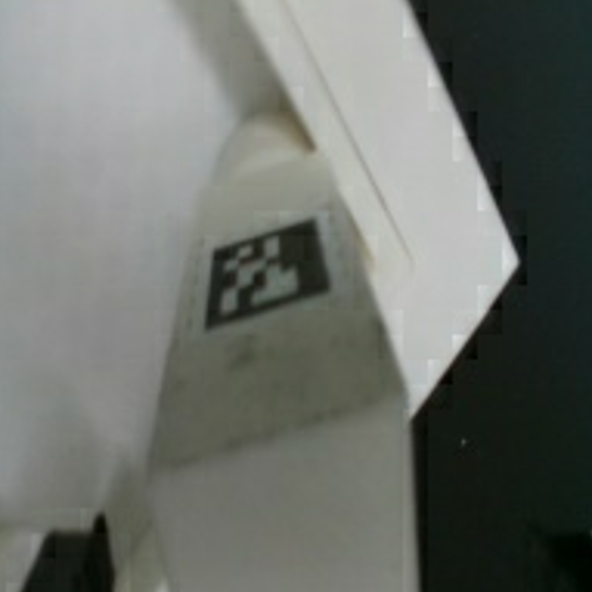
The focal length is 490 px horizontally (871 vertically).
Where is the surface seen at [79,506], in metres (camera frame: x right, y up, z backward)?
(-0.073, -0.040, -0.164)

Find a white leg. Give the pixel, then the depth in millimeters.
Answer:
(280, 398), 63 millimeters

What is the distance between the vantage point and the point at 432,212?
0.12 metres

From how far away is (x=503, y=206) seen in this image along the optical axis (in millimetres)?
158

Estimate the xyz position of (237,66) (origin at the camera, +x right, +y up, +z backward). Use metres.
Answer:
(-0.017, 0.036, -0.137)

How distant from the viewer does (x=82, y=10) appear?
0.427ft

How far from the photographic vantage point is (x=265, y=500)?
0.06 m

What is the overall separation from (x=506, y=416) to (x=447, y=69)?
0.07 meters

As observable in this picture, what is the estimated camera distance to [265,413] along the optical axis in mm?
61

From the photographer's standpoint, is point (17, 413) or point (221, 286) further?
point (17, 413)

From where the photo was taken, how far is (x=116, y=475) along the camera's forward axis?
6.39 inches

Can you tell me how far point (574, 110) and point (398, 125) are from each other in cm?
7.1

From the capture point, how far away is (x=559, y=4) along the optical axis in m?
0.15

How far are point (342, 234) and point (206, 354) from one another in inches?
1.19

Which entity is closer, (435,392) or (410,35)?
(410,35)

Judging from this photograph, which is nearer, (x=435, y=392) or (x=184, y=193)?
(x=184, y=193)

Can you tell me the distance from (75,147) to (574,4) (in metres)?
0.15

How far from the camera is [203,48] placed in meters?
0.14
